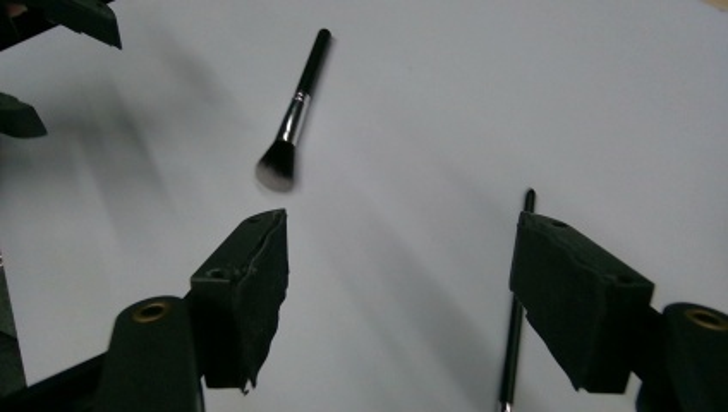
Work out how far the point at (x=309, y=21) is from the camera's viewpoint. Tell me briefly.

In camera coordinates, the point at (x=309, y=21) has a depth of 12.5 inches.

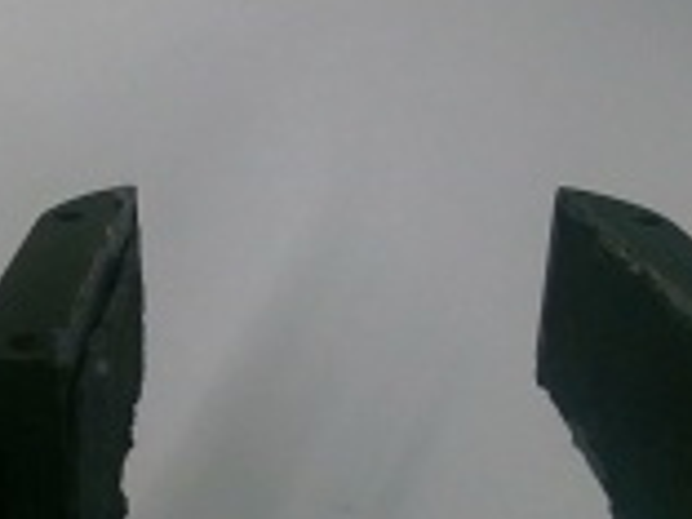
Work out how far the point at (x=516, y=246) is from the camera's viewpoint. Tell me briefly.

In camera coordinates, the point at (x=516, y=246) has a depth of 8.6 inches.

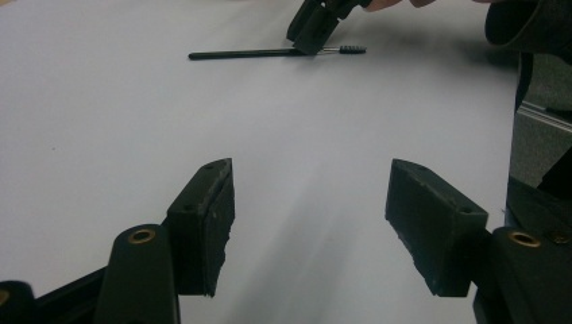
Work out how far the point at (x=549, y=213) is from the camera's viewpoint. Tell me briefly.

In camera coordinates, the point at (x=549, y=213) has a depth of 11.2 inches.

